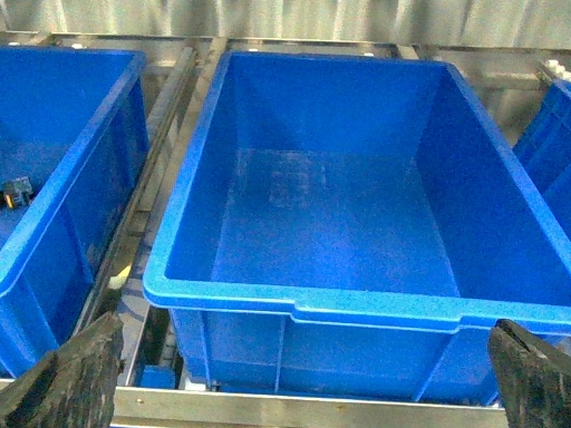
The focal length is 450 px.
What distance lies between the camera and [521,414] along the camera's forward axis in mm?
91

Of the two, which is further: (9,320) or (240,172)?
(240,172)

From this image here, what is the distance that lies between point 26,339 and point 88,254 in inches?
5.93

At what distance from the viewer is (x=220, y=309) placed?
33.1cm

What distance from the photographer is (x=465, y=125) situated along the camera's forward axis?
599mm

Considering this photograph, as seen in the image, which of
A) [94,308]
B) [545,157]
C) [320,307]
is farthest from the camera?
[545,157]

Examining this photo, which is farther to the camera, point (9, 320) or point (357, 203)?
point (357, 203)

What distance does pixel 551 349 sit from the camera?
9.0 centimetres

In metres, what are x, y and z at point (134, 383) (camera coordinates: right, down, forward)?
(-0.147, 0.165, 0.417)

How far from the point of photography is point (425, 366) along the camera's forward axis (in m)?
0.387

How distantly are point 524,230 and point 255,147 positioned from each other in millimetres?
482

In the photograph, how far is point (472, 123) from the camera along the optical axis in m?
0.580

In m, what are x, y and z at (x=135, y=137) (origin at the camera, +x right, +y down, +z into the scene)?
(-0.224, -0.114, 0.655)

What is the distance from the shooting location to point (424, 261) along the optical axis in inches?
23.85

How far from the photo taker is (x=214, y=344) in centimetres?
38.9

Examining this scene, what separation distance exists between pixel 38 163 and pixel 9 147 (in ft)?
0.267

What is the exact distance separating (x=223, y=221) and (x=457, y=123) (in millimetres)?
355

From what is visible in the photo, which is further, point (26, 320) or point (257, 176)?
point (257, 176)

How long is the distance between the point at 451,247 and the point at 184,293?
40.2cm

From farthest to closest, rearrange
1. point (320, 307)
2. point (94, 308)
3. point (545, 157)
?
point (545, 157), point (94, 308), point (320, 307)

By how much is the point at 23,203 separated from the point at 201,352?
413 millimetres

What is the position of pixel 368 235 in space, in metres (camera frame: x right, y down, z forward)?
(0.118, 0.031, 0.643)

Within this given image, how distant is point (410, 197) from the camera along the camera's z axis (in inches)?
28.20
